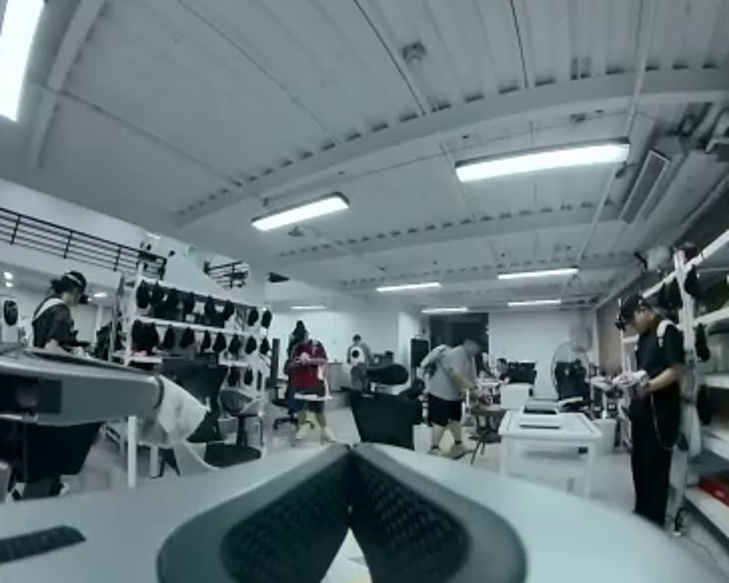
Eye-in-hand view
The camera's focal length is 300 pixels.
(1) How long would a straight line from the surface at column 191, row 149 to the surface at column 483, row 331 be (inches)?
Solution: 199.0in.
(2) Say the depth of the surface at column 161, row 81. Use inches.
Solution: 61.9in.
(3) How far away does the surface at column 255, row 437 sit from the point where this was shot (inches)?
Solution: 140.6in.
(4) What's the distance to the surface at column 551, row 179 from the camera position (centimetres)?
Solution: 260.5cm.
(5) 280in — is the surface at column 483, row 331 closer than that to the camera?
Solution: Yes.
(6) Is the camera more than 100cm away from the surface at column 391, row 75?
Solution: Yes.
